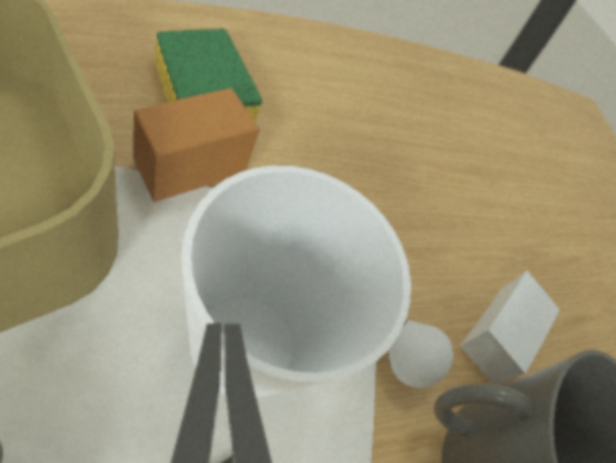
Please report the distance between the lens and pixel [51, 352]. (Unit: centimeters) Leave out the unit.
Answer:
20.4
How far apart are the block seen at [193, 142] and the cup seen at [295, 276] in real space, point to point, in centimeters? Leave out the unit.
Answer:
9.5
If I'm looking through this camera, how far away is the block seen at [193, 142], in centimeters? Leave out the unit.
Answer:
24.4
